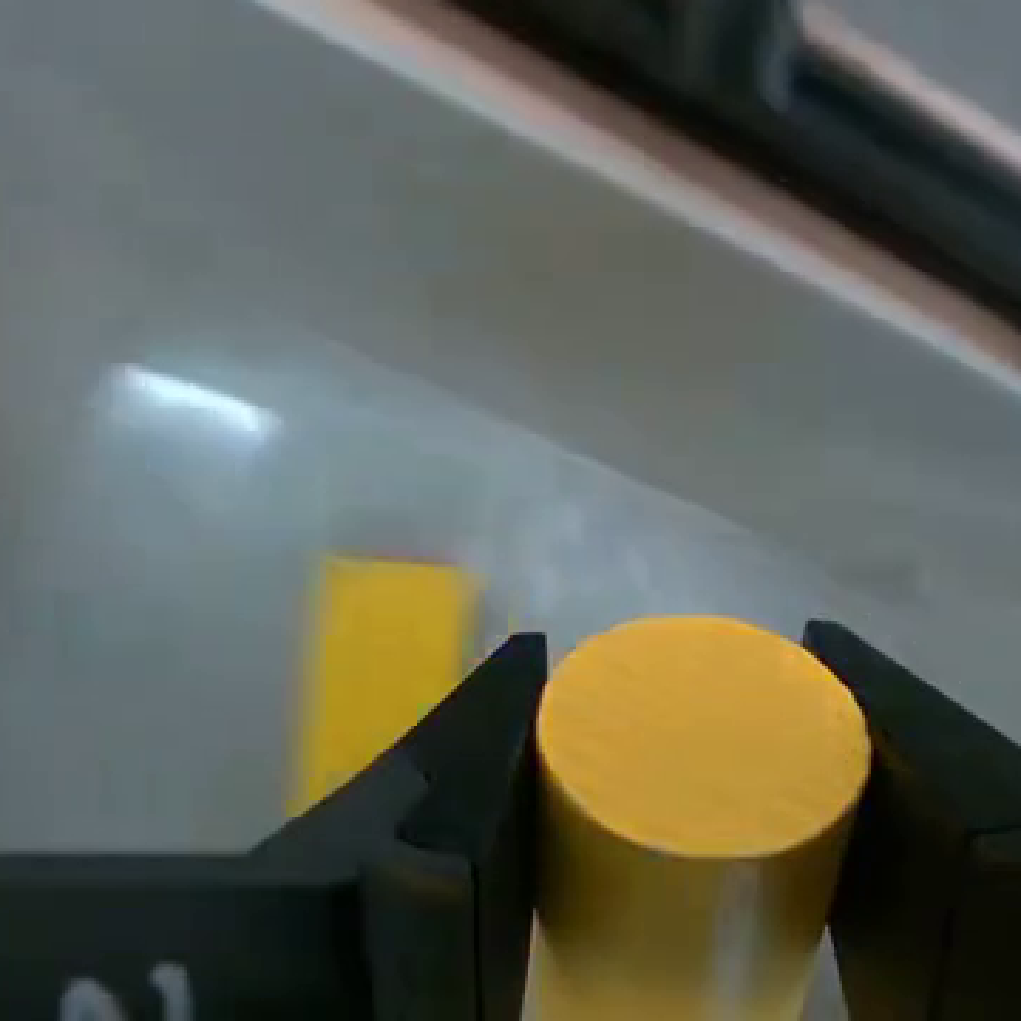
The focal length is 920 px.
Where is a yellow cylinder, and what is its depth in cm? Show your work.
Pixel: (701, 764)
Opposite edges: (542, 815), (848, 825)
Apparent size = √((848 − 542)² + (825 − 815)²) = 306 px
Physical size ≈ 2.4 cm
Depth = focal length × physical size ÷ apparent size = 920 × 2.4 ÷ 306 = 7.2 cm
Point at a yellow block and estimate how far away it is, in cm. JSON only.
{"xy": [378, 707], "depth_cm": 14.6}
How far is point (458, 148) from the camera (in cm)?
17.1
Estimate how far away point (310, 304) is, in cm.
17.1
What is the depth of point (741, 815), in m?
0.071
